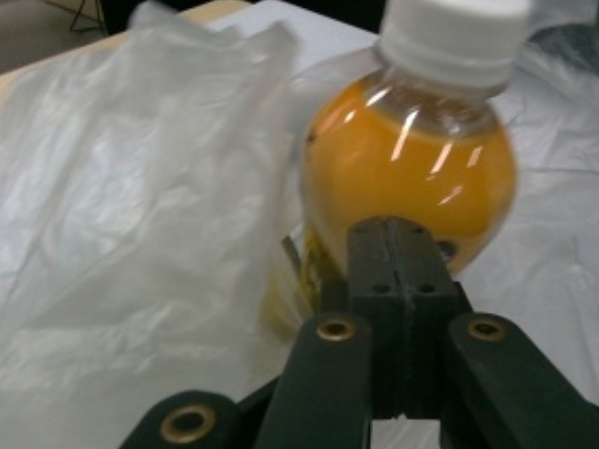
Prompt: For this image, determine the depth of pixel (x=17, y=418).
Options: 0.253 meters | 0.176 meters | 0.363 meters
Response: 0.176 meters

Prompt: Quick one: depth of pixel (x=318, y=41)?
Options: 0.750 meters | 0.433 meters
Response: 0.433 meters

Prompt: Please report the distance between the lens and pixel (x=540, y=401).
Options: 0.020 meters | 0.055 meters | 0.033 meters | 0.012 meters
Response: 0.055 meters

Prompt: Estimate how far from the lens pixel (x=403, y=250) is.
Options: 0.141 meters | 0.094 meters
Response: 0.094 meters

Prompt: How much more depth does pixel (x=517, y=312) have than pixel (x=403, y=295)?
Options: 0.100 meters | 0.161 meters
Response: 0.161 meters

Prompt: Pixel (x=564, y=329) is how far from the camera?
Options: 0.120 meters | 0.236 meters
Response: 0.236 meters

